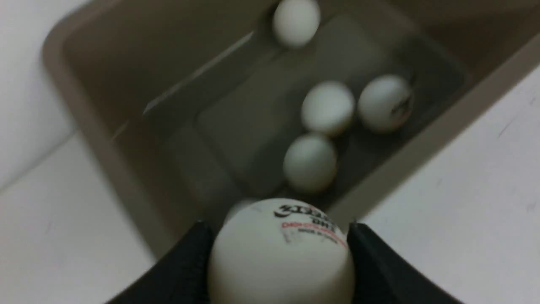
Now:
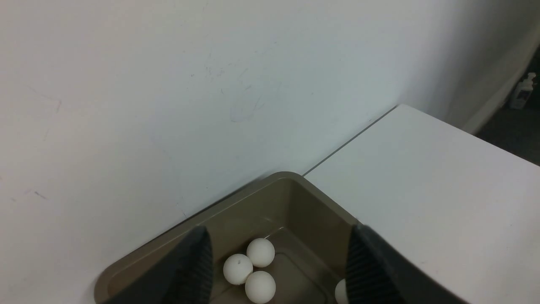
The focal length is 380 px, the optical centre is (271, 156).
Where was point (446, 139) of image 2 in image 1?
out of view
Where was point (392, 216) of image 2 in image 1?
out of view
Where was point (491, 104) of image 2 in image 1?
out of view
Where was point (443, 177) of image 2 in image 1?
out of view
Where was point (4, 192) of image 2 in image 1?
out of view
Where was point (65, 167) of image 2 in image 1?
out of view
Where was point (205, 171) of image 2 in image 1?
out of view
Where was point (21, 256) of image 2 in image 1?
out of view
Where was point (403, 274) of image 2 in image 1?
on the gripper
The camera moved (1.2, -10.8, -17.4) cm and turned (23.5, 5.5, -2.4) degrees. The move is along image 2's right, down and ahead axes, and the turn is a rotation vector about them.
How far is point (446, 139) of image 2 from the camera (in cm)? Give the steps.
In image 1: out of view, so can't triangulate
Depth by eye ~ 80.6 cm
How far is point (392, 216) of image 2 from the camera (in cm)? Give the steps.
In image 1: out of view, so can't triangulate
Depth by eye ~ 64.0 cm
